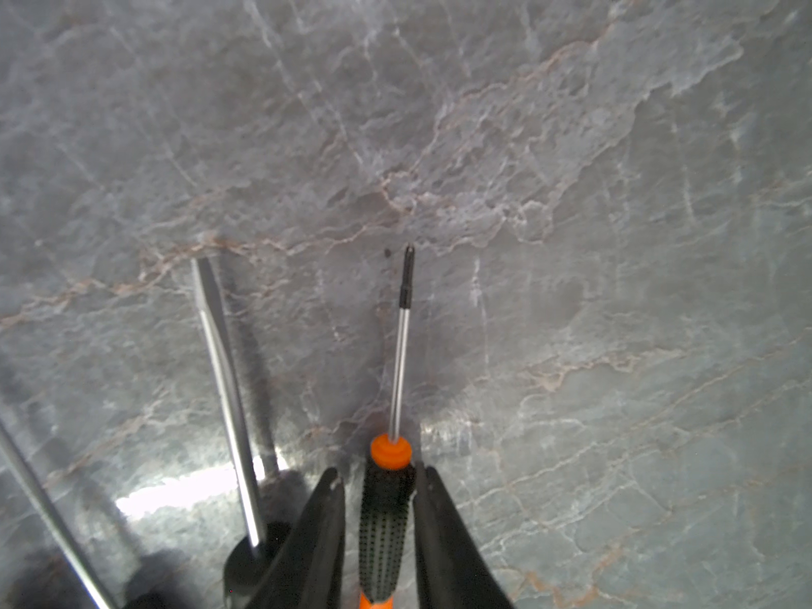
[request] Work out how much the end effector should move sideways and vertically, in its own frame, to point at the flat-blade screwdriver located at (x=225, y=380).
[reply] 4.0 centimeters to the left / 3.0 centimeters up
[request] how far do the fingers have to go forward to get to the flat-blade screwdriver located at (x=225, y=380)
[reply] about 0.7 centimeters
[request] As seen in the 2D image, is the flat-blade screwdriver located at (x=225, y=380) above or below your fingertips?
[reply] above
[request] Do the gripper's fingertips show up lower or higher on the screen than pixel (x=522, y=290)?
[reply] lower
